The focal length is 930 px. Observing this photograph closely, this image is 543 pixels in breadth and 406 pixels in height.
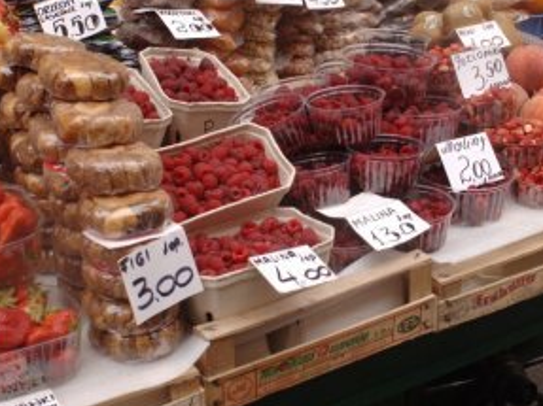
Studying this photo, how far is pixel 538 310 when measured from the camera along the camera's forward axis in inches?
79.9

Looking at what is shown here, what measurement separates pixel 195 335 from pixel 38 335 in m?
0.26

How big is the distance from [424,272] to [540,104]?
70 cm

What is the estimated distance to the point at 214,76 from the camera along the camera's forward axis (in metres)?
2.08

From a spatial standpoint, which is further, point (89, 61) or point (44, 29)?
point (44, 29)

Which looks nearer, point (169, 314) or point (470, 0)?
point (169, 314)

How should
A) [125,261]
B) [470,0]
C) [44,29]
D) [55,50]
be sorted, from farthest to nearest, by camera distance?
[470,0]
[44,29]
[55,50]
[125,261]

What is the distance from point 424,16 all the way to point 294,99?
737mm

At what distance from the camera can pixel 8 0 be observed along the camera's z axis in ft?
6.89

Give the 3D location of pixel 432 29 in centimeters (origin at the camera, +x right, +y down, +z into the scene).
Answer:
(44, -48, 252)

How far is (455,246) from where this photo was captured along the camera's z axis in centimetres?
184

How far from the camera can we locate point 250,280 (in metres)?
1.53

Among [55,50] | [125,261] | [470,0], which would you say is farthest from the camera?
[470,0]

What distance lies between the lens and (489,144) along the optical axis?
1.99 m

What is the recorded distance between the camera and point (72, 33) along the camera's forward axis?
204cm

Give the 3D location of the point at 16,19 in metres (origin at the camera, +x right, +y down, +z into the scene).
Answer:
(-0.61, -0.44, 2.21)

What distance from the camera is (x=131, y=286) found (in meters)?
1.41

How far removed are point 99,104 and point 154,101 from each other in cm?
38

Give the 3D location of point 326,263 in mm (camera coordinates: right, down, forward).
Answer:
(96, 105, 1630)

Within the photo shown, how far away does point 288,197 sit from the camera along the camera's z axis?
184 cm

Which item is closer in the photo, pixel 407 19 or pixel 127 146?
pixel 127 146

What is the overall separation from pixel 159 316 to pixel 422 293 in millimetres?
520

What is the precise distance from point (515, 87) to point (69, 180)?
1.21 m
